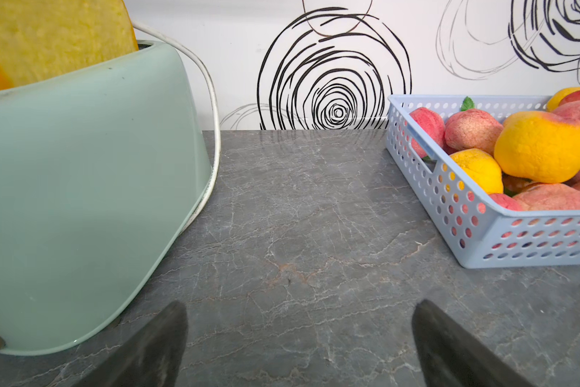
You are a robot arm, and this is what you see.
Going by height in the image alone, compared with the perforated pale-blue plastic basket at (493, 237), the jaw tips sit lower.
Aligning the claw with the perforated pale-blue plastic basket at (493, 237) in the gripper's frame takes 16.8 centimetres right and 5.1 centimetres down.
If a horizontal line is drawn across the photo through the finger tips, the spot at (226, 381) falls below it.
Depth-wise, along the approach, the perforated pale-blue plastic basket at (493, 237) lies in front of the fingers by 10.0 centimetres.
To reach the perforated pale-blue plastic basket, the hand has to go right.
